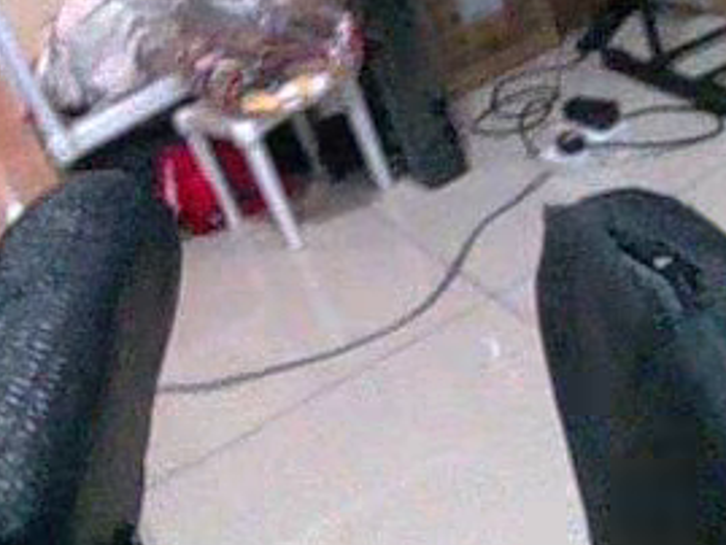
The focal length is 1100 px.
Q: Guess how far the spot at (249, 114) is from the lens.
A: 1.73 m
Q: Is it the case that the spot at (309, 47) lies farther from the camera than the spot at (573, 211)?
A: Yes
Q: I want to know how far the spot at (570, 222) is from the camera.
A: 0.10 m
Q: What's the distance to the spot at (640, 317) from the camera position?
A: 0.08 m
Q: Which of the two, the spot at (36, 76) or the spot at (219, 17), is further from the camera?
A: The spot at (36, 76)
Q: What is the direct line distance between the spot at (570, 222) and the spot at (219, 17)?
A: 1.65 m
